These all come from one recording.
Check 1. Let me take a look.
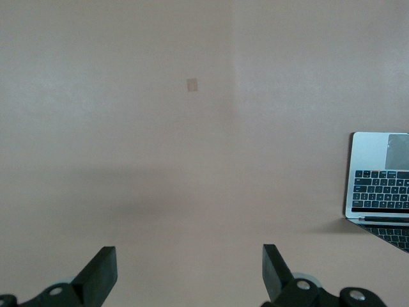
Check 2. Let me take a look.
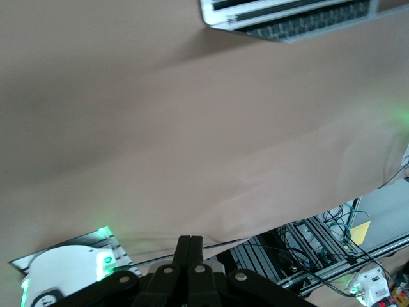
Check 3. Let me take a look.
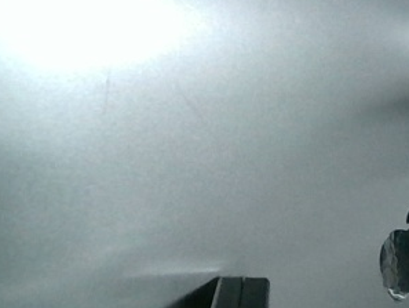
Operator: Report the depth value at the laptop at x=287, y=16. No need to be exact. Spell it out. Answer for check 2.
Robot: thirty-nine centimetres
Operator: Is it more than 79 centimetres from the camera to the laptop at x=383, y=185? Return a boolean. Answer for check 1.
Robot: false
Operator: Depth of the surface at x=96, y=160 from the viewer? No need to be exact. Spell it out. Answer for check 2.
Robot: forty-two centimetres
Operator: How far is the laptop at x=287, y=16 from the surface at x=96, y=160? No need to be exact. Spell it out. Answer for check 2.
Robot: thirty-nine centimetres
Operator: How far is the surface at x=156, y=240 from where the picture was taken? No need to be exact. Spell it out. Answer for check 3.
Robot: fifteen centimetres
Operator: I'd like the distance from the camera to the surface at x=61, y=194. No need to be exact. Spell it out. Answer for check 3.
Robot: fourteen centimetres
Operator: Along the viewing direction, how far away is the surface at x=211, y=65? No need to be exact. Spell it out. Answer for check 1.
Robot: fifty-seven centimetres
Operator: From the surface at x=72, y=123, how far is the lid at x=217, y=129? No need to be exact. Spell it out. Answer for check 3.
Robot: four centimetres
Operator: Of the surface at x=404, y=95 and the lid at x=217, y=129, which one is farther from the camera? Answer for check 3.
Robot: the surface at x=404, y=95
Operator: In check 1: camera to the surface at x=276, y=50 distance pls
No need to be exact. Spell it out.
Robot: fifty-six centimetres
